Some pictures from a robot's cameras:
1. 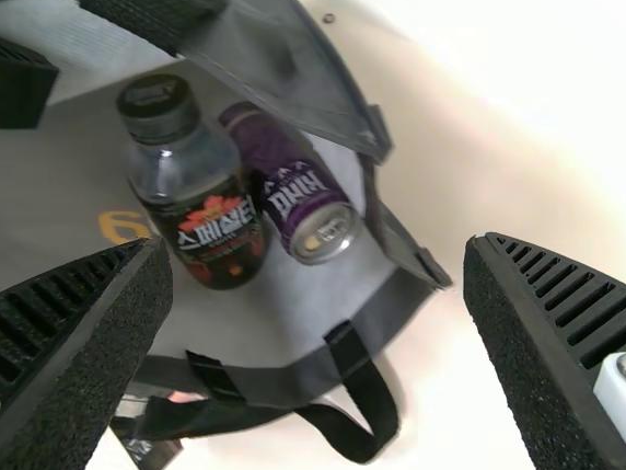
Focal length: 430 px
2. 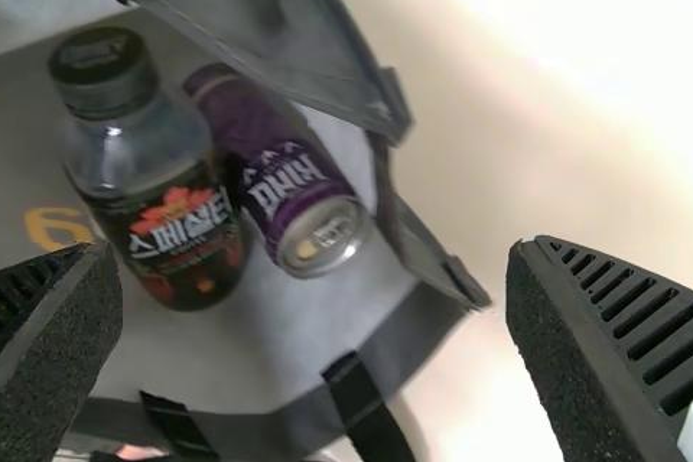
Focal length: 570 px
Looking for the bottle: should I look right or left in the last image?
left

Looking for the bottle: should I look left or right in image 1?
left

